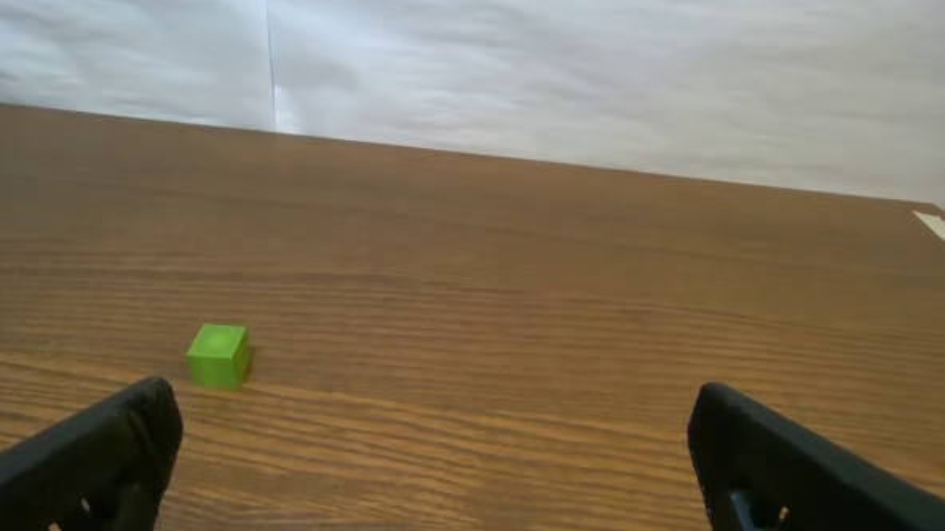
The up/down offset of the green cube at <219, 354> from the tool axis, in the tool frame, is 12.2 cm down.
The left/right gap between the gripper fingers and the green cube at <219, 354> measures 12.5 cm to the left.
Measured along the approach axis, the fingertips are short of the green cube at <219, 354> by 15.9 cm.
